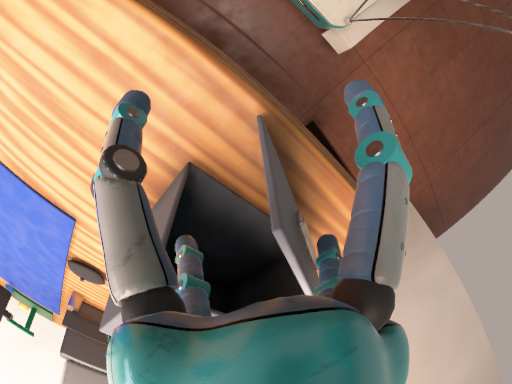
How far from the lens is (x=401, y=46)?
2.478ft

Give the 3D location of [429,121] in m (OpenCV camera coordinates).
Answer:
(0.964, -0.392, 0.984)

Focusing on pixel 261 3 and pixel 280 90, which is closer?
pixel 261 3

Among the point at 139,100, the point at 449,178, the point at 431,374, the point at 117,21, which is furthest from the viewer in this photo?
the point at 449,178

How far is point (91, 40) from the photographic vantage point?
0.174m

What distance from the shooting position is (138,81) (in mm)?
215

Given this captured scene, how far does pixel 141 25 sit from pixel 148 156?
0.164m

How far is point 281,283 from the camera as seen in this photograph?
14.54 inches

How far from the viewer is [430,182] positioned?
1252 millimetres

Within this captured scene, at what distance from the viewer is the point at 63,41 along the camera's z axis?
0.541 ft

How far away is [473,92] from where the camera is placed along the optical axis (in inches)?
33.26

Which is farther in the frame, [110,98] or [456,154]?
[456,154]

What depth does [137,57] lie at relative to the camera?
19.8 cm

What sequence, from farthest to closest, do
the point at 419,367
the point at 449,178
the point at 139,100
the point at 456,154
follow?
1. the point at 449,178
2. the point at 456,154
3. the point at 419,367
4. the point at 139,100

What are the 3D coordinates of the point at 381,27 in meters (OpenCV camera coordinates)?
(0.542, -0.710, 0.712)

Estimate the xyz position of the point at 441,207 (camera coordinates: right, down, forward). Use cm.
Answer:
(147.5, 12.3, 141.5)

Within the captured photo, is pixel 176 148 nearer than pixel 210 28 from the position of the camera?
Yes

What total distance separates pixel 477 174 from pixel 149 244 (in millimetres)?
2148

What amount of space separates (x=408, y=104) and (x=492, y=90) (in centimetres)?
79.4

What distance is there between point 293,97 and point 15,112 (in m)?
0.945

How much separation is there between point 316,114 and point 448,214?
155.5 centimetres

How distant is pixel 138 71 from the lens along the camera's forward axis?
208 mm

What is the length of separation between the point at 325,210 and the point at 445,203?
174.0 cm
